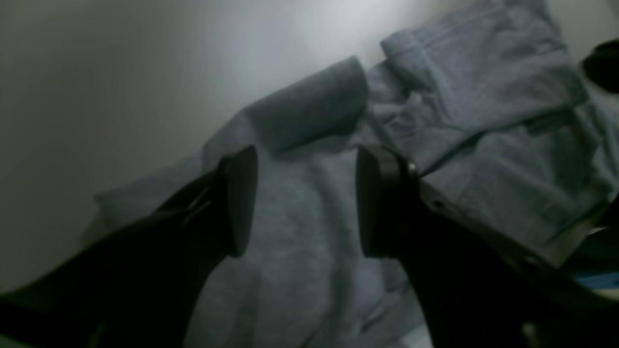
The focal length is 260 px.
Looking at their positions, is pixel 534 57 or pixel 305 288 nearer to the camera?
pixel 305 288

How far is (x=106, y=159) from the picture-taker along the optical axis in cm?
19.6

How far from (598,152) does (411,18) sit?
9.24 inches

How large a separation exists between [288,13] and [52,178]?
0.765 ft

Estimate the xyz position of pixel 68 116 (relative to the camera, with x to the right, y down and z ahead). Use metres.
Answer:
(-0.188, -0.046, 0.198)

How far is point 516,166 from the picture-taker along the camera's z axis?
9.58 inches

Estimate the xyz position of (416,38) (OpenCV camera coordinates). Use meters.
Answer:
(0.098, -0.134, 0.253)

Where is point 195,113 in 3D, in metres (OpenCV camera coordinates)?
(-0.097, -0.052, 0.213)

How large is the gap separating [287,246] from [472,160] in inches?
7.18

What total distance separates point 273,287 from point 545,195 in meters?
0.26

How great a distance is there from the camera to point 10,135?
0.620 feet

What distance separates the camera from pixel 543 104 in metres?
0.26

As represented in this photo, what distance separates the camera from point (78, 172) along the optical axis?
192mm

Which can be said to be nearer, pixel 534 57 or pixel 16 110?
pixel 16 110

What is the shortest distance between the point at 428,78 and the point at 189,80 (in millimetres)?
208

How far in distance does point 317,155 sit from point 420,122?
9.8 cm

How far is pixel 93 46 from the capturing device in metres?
0.21

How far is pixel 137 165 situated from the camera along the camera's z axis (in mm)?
199

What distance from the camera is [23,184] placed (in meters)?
0.18

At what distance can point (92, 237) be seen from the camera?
0.18 meters
